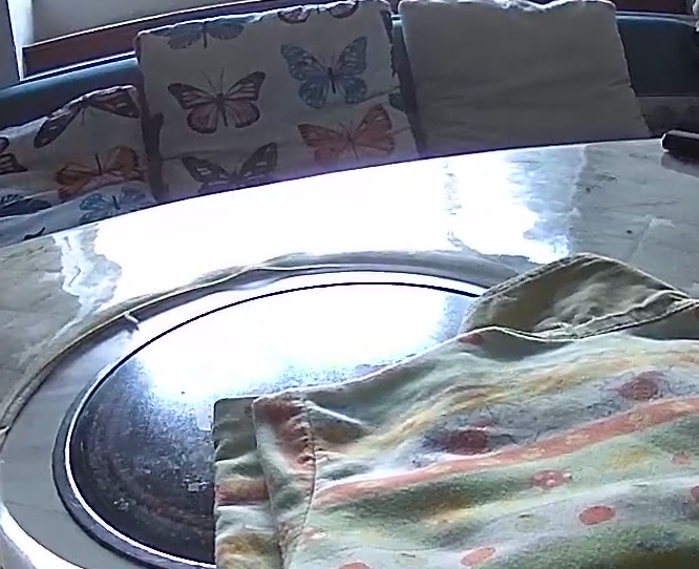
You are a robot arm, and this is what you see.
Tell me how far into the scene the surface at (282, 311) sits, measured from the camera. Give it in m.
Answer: 0.42
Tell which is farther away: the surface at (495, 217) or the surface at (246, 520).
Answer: surface at (495, 217)
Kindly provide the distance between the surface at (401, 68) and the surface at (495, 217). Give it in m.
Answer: 1.47
